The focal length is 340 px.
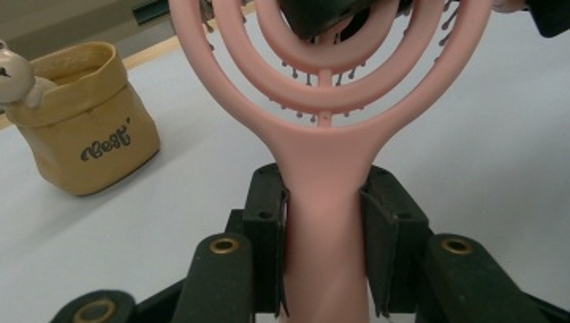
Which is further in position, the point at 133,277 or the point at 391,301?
the point at 133,277

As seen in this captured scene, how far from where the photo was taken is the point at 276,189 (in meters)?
0.083

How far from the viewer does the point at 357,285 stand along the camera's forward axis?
0.253 feet

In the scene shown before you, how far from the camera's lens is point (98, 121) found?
0.718 ft

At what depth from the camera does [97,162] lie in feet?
0.747

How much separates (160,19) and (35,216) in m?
1.412

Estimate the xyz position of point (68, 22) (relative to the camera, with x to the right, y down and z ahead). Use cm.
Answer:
(-78.4, -50.2, 125.1)

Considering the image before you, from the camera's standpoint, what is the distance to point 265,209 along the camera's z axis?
7.4cm

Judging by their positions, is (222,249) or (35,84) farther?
(35,84)

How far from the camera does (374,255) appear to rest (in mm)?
76

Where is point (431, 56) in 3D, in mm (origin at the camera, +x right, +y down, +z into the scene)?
(133, -96, 315)

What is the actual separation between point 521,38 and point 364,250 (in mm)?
325

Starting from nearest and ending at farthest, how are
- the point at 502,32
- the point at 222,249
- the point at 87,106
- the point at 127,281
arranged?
the point at 222,249, the point at 127,281, the point at 87,106, the point at 502,32

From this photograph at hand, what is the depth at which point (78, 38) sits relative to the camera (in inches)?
50.74

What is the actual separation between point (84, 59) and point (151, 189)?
108 mm

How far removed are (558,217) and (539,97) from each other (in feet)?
0.366

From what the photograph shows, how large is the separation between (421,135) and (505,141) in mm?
51

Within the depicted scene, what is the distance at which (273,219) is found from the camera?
70mm

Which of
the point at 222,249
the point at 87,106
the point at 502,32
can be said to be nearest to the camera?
the point at 222,249

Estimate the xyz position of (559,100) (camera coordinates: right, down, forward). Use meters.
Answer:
(0.191, -0.042, 0.239)

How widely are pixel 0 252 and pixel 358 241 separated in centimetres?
24.5

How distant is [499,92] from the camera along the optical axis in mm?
258

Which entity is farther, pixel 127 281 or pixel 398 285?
pixel 127 281
